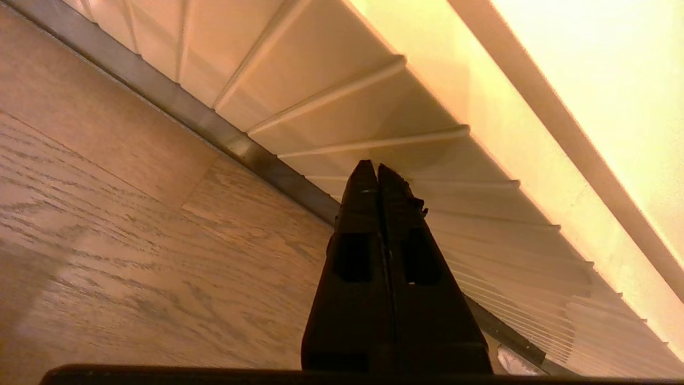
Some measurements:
Q1. From this vantage point, how far off is the point at (218, 185) (cm)?
A1. Roughly 48.1 cm

Q2. What depth does the camera see the point at (184, 363) at (cm)?
A2. Roughly 44.9 cm

Q3. Distance of the point at (273, 217) from the lens (cm)?
A3. Roughly 51.1 cm

Q4. How far would I have to move to get from the point at (218, 185) to the point at (273, 217) in a straight line (cm)?
A4. Roughly 9.1 cm

